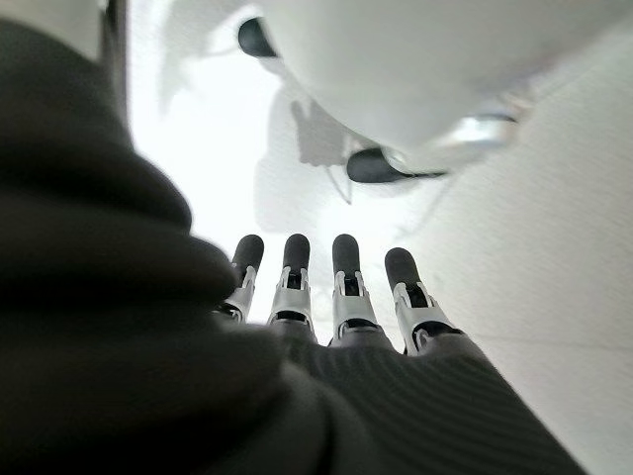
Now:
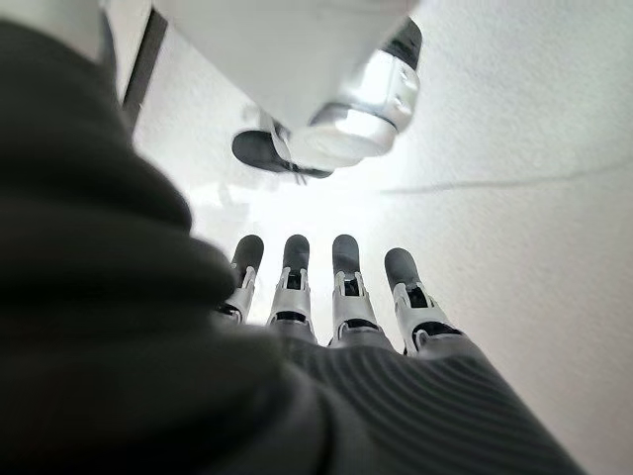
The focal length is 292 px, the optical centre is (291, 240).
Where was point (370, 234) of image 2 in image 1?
[325, 204]
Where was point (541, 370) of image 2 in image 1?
[573, 287]
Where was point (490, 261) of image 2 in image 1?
[459, 188]
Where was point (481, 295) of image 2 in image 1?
[464, 226]
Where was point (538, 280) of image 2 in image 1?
[526, 189]
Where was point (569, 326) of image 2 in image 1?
[587, 227]
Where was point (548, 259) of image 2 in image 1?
[528, 163]
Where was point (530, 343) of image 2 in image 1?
[546, 261]
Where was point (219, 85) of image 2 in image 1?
[149, 126]
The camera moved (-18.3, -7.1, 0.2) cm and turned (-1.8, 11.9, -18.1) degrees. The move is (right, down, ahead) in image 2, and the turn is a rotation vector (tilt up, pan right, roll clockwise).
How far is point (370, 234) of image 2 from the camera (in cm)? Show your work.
Match in image 1: (325, 204)
Lens distortion: small
With the camera's turn undone = (325, 204) rotated by (1.8, -11.9, 18.1) degrees = (276, 198)
Parallax in x = 276 − 370 = -94 px
Pixels from centre = 276 − 291 = -15 px
Depth = (focal length × move right − pixels from centre × move ahead) / parallax = (292 × (-18.3) − (-15) × 0.2) / (-94) = (-5343.6 − (-3)) / (-94) = -5340.6 / (-94) = 56.8 cm
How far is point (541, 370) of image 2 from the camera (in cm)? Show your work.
Match in image 1: (573, 287)
Lens distortion: small
With the camera's turn undone = (573, 287) rotated by (1.8, -11.9, 18.1) degrees = (452, 335)
Parallax in x = 452 − 541 = -89 px
Pixels from centre = 452 − 291 = 161 px
Depth = (focal length × move right − pixels from centre × move ahead) / parallax = (292 × (-18.3) − 161 × 0.2) / (-89) = (-5343.6 − 32.2) / (-89) = -5375.8 / (-89) = 60.4 cm
